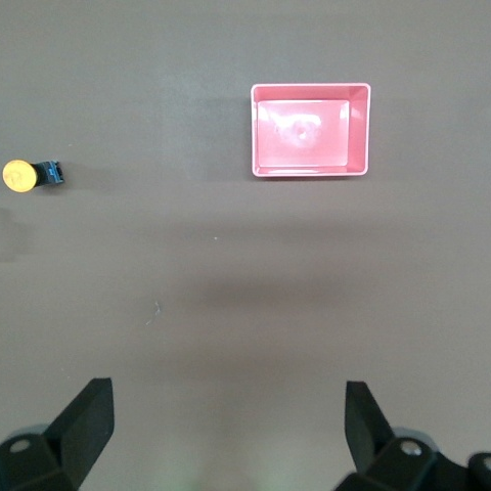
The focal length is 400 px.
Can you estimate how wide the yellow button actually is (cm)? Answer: 4.0
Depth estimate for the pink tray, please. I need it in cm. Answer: 54.6
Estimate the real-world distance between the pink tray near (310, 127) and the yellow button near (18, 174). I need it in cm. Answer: 37.6
